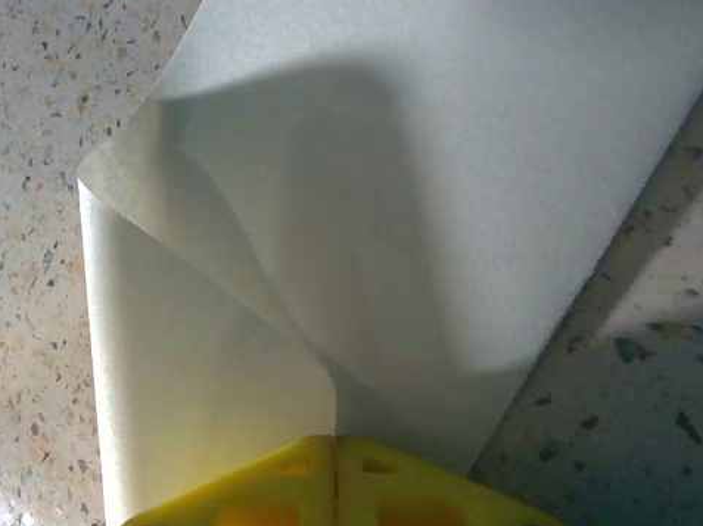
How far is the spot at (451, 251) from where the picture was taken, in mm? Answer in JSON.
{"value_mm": 93}
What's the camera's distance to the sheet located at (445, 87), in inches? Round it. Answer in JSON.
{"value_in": 4}
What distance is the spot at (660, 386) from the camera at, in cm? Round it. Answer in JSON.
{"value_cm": 8}
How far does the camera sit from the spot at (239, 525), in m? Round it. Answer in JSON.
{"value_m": 0.07}
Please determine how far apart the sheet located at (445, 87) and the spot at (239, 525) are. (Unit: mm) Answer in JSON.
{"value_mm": 74}
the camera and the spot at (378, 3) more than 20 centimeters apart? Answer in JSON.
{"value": false}
